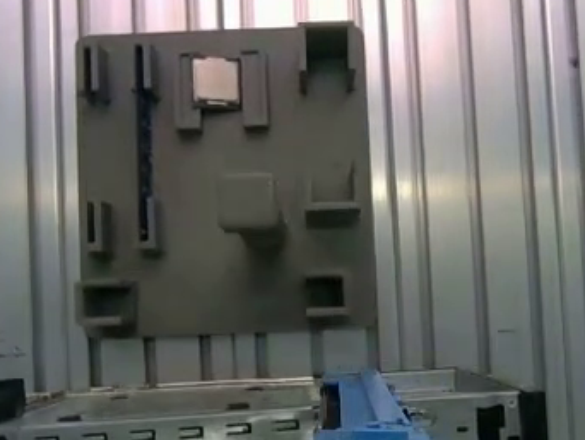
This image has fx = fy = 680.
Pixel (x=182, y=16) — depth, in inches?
About 20.5 in
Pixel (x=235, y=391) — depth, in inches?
About 16.0 in
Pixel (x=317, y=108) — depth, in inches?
About 19.5 in
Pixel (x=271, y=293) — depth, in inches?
About 18.9 in
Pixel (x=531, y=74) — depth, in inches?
About 19.9 in
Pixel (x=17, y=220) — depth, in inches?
About 19.8 in
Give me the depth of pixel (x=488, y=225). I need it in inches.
About 19.2 in
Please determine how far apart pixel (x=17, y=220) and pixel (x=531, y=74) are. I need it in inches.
About 15.3 in
